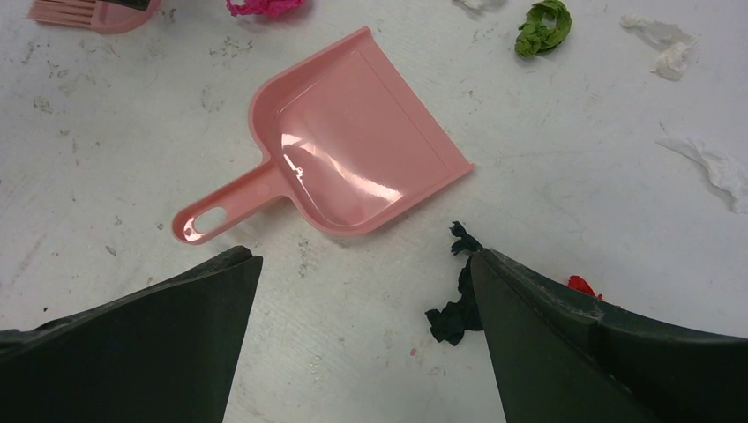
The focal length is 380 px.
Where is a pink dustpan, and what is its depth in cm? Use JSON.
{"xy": [362, 156], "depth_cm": 30.1}
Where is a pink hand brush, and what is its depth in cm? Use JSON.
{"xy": [110, 18], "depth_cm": 33.2}
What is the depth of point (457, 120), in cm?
30.0
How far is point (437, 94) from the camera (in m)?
0.304
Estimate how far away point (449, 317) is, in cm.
27.3
